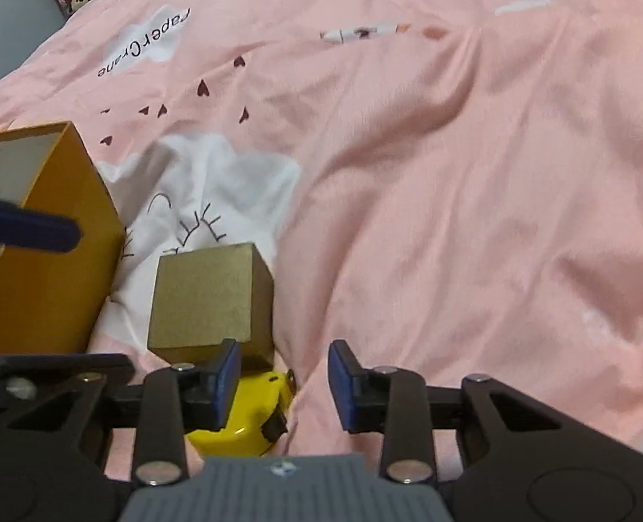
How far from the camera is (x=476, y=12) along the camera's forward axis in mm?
428

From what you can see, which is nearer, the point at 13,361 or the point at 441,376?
the point at 13,361

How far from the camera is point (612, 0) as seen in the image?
0.418m

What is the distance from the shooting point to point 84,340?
0.248m

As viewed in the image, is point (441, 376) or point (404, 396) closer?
point (404, 396)

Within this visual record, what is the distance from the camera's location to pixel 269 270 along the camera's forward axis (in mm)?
242

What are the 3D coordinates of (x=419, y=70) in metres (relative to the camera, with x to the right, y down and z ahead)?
(0.063, -0.118, 0.245)

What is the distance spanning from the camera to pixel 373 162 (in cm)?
24.3

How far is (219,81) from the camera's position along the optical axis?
0.324m

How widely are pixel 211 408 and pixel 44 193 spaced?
0.618 feet

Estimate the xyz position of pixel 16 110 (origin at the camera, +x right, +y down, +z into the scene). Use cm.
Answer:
(-46.9, -23.4, 51.1)

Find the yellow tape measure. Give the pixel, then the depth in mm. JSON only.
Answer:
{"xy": [247, 413], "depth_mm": 191}

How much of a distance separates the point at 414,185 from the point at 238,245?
0.105 metres

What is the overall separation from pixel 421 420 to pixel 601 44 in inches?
9.40

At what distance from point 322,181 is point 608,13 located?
0.493 m

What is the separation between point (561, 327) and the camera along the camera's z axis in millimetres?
161

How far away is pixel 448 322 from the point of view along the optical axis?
19.2 cm
